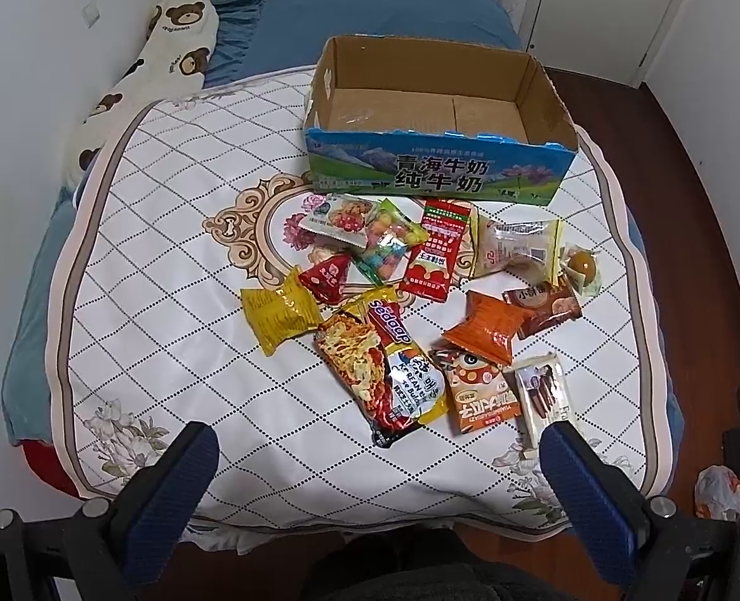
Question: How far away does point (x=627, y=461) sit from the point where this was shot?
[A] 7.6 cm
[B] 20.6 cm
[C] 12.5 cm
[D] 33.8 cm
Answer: D

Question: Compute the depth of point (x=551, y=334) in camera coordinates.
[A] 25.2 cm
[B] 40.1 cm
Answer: B

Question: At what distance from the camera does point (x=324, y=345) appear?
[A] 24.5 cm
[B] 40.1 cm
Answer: B

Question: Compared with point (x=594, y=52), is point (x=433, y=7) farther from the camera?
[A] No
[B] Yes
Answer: A

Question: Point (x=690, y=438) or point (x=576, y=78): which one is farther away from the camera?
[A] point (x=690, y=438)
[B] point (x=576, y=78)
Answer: B

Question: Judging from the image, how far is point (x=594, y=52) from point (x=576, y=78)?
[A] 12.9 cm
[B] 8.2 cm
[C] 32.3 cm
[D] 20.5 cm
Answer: D

